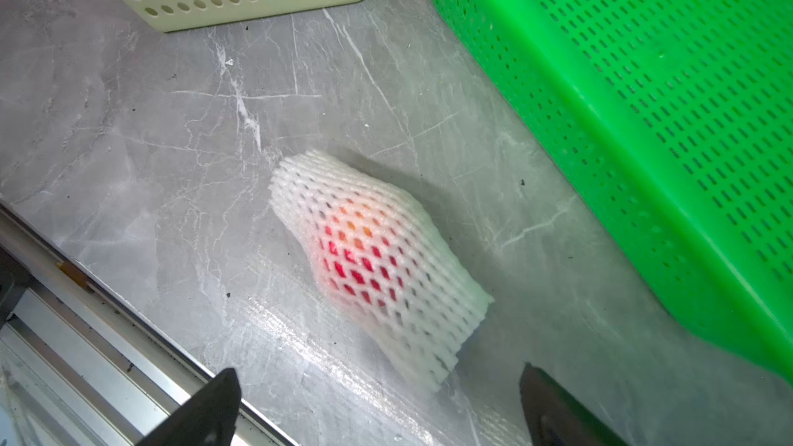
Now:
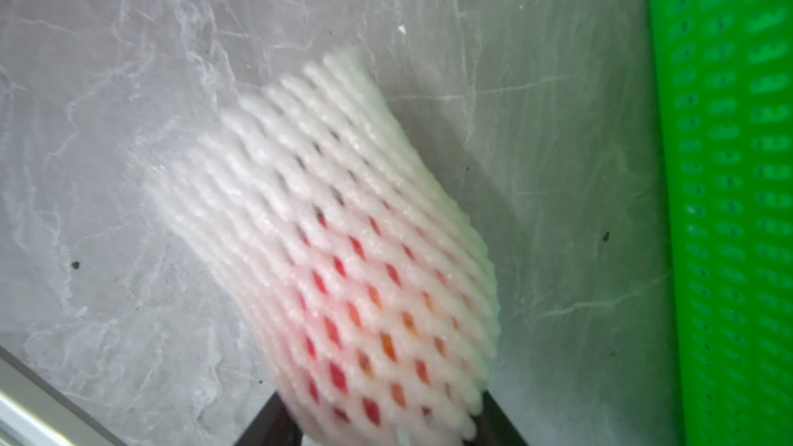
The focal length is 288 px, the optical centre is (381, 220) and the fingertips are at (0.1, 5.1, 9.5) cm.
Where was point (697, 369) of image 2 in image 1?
[633, 236]
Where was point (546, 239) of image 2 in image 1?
[484, 197]
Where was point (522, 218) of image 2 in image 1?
[464, 190]
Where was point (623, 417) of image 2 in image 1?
[607, 305]
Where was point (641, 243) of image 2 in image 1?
[549, 179]
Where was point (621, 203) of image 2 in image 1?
[522, 161]
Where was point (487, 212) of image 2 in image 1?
[441, 194]
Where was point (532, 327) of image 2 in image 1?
[501, 255]
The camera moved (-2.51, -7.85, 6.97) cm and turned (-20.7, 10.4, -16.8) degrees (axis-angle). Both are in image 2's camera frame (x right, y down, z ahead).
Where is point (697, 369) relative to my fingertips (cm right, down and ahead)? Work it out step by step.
Same point in image 1: (633, 236)
Lens distortion: small
Without the rotation = (633, 236) rotated by (20.7, -10.4, 16.8) degrees = (555, 193)
Parallax in y = 193 − 369 = -176 px
Pixels from centre = 193 − 220 = -27 px
Depth = (focal length × move down − pixels from centre × move ahead) / parallax = (288 × (-7.85) − (-27) × 6.97) / (-176) = (-2260.8 − (-188.19)) / (-176) = -2072.61 / (-176) = 11.8 cm
Right of the camera ≈ 13.0 cm
Down from the camera ≈ 5.7 cm
From the fingertips = (right, down, depth) − fingertips = (13.0, 5.7, 11.8) − (0.1, 5.1, 9.5) = (12.9, 0.6, 2.3) cm
Is that point where the fingertips would close? no
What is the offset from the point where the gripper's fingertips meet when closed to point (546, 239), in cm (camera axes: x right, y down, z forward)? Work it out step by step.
Same point in image 1: (484, 197)
Lens distortion: small
Without the rotation = (484, 197) rotated by (20.7, -10.4, 16.8) degrees = (452, 115)
Parallax in y = 115 − 239 = -124 px
Pixels from centre = 115 − 220 = -105 px
Depth = (focal length × move down − pixels from centre × move ahead) / parallax = (288 × (-7.85) − (-105) × 6.97) / (-124) = (-2260.8 − (-731.85)) / (-124) = -1528.95 / (-124) = 12.3 cm
Right of the camera = (x − centre x) × depth / focal length = (546 − 381) × 12.3 / 288 = 7.0 cm
Down from the camera = (y − centre y) × depth / focal length = (239 − 220) × 12.3 / 288 = 0.8 cm
From the fingertips = (right, down, depth) − fingertips = (7.0, 0.8, 12.3) − (0.1, 5.1, 9.5) = (6.9, -4.3, 2.8) cm
Is that point where the fingertips would close? no
